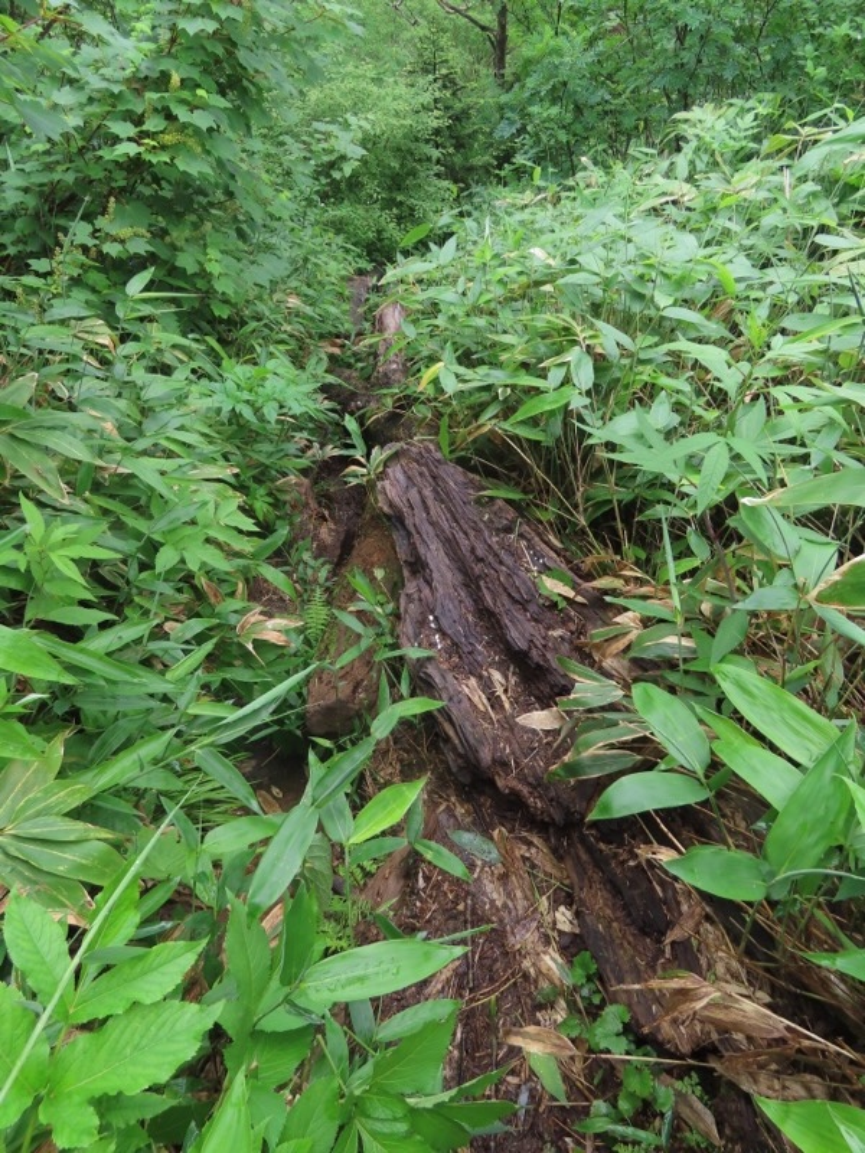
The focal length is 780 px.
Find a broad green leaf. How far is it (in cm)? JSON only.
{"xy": [129, 1051], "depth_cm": 61.8}
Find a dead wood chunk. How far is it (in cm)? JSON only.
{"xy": [485, 624], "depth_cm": 156.0}
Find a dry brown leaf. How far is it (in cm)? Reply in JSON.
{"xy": [770, 1077], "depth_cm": 87.5}
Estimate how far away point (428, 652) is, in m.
1.50
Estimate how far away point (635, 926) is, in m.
1.14
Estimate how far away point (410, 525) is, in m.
1.77
